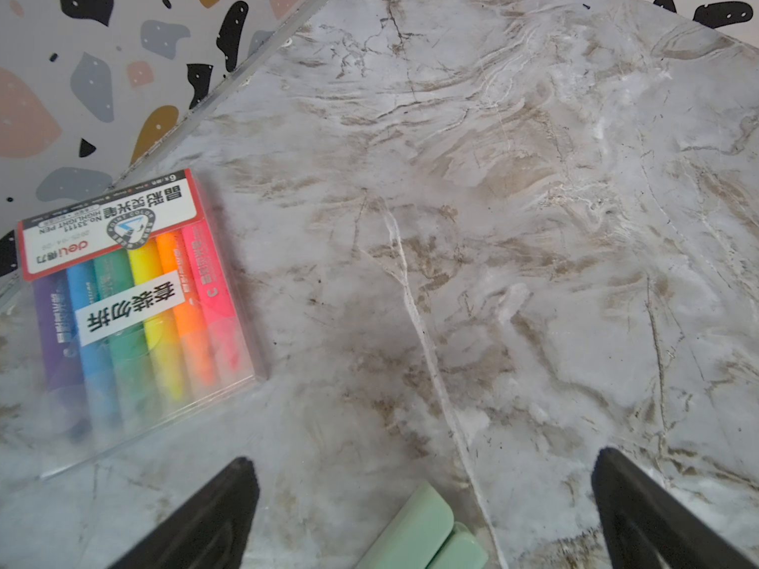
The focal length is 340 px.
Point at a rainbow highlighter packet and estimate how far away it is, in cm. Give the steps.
Pixel: (138, 308)
Edges: (82, 202), (154, 427)
Span in pixels = √((154 − 82)² + (427 − 202)²) = 236 px
True span ≈ 13.3 cm
Distance from the camera = focal length × true span / span in pixels = 340 × 13.3 / 236 = 19.2 cm
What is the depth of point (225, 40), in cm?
30.9
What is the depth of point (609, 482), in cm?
8.5
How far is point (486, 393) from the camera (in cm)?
18.9
